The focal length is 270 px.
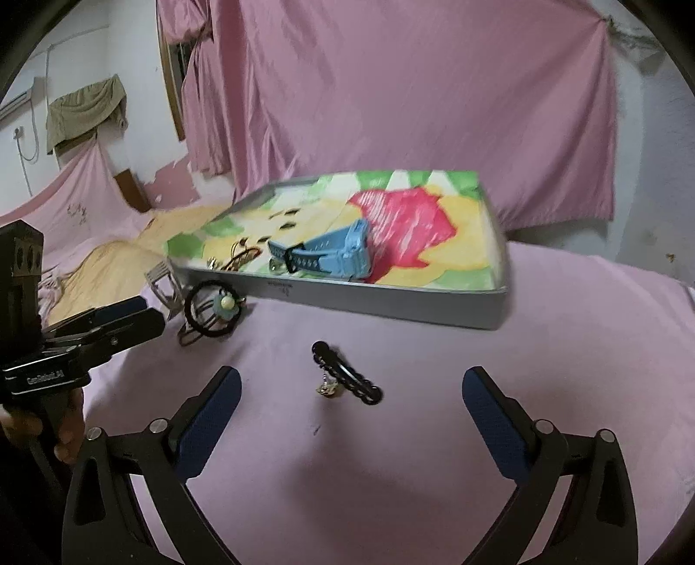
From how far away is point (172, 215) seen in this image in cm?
162.7

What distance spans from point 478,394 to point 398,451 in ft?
0.203

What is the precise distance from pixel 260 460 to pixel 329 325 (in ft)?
0.357

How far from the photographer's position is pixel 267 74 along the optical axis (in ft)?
2.403

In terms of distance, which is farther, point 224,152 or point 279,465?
point 224,152

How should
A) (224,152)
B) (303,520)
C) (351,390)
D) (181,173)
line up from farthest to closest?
(181,173) → (224,152) → (351,390) → (303,520)

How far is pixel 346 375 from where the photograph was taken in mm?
162

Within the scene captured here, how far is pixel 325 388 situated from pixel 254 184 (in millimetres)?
1033

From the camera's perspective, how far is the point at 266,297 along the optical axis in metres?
0.228

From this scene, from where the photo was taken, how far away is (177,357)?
19.4 cm

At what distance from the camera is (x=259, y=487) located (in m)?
0.114

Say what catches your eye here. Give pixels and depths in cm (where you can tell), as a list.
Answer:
- black charm bracelet (348, 377)
- tray (391, 307): 18.3 cm
- pink cloth (565, 348): 14.5 cm

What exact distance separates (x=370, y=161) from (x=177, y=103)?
1.431 metres

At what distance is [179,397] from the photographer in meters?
0.163

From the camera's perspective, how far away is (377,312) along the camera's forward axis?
193mm

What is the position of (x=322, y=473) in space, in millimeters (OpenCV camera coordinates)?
(-14, 96, 120)

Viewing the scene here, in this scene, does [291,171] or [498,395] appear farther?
[291,171]

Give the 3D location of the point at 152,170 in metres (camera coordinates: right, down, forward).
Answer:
(-1.651, -1.033, 1.615)
